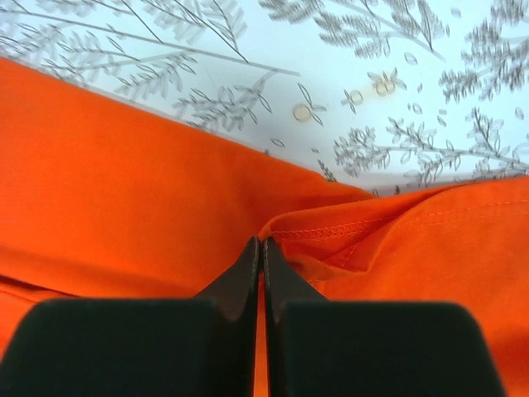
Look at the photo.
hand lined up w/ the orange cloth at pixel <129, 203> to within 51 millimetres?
No
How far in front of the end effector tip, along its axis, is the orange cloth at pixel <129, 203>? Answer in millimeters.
About 29 millimetres
